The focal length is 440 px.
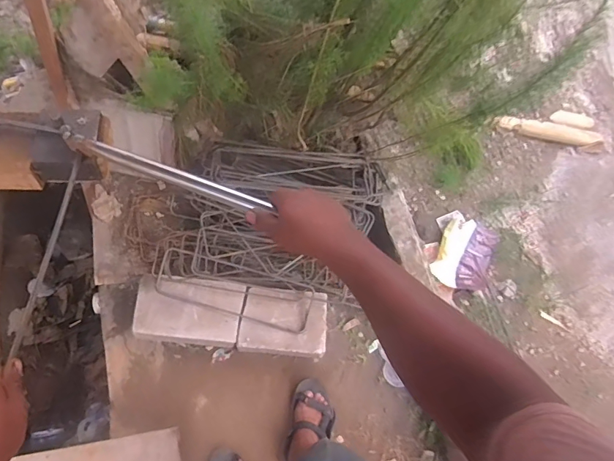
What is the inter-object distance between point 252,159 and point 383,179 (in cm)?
43.6

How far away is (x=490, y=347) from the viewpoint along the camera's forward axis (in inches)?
16.77

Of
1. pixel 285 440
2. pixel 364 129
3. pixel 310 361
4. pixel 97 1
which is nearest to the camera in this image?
pixel 97 1

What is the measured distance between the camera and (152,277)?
134.0 centimetres

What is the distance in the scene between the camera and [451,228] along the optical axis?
162.3 centimetres

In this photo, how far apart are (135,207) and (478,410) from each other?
4.368ft

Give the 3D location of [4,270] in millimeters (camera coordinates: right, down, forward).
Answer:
(-1294, 168, 1694)

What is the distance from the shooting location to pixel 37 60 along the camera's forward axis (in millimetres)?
1096

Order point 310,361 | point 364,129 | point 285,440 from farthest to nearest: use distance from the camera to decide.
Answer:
point 364,129
point 310,361
point 285,440

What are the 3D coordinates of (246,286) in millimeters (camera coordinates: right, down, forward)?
(-200, 182, 1377)

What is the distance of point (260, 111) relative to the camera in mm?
1435

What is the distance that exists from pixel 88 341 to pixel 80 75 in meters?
1.181

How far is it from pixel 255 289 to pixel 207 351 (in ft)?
0.840

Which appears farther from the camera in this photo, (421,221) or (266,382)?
(421,221)

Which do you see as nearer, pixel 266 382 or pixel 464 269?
pixel 266 382

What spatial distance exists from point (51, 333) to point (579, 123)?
7.131 feet

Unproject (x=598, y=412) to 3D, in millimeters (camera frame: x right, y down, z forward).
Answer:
(752, 486, 1259)

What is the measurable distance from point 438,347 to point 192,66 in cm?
94.0

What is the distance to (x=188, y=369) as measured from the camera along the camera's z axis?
1332 mm

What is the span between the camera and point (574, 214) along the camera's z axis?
1.568 meters

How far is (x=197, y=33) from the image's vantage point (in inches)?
40.81

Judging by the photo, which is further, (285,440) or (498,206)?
(498,206)

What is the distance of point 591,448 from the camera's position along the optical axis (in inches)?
12.75
